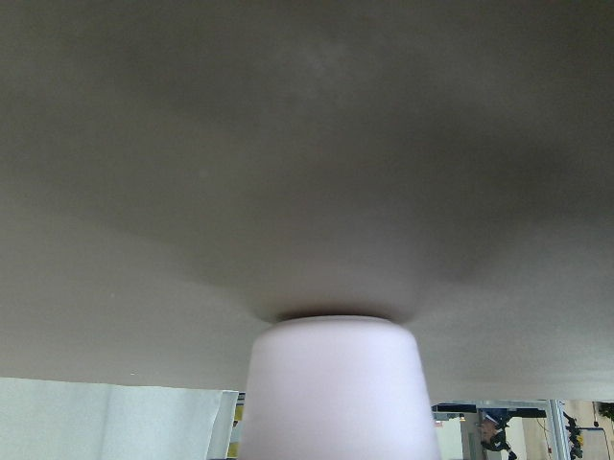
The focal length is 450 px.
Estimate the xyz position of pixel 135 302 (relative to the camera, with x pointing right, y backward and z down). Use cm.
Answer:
(-5.6, -14.6, 2.3)

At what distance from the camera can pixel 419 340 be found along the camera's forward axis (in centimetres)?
20.1

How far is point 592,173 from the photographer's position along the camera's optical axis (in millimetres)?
63

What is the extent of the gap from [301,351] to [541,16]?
0.353 ft

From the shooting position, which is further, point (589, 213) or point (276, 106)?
point (589, 213)

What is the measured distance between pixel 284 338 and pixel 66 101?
0.327ft

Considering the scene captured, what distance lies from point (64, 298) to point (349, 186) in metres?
0.119

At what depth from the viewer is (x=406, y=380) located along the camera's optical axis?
5.19 inches

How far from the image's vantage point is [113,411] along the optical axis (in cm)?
110.9

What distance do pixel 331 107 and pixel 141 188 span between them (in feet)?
0.117

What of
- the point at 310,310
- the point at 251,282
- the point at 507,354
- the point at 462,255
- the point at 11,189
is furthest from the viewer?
the point at 507,354

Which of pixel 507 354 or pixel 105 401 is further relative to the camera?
pixel 105 401

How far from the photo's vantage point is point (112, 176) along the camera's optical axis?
67mm

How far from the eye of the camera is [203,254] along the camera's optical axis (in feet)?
0.324

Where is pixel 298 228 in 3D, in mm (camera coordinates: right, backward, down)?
(-2, -84, -1)

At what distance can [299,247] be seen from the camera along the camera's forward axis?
9.3 cm

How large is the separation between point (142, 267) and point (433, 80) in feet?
0.287

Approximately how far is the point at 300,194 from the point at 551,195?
3.9 centimetres

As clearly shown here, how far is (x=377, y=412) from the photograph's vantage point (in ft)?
0.394

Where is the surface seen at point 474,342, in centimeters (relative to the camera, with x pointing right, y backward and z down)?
(7.6, -20.4, 5.0)

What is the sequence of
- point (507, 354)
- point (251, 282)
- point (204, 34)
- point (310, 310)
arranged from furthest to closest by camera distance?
point (507, 354) > point (310, 310) > point (251, 282) > point (204, 34)

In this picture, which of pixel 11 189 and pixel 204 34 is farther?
pixel 11 189

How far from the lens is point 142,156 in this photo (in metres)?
0.062
